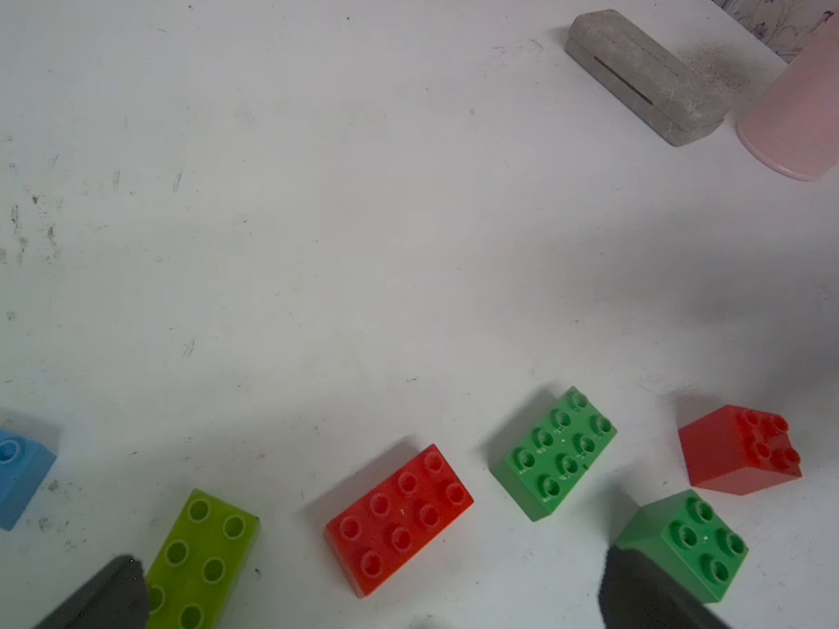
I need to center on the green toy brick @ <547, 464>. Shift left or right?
right

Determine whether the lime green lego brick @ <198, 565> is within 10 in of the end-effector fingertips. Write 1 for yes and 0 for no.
1

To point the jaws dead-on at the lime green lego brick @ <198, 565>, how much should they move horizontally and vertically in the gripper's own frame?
left by 7.1 cm; down by 8.0 cm

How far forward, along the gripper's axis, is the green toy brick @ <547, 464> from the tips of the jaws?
11.5 cm

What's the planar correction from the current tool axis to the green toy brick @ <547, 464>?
right by 8.4 cm; down by 8.2 cm

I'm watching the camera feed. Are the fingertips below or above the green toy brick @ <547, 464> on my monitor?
below

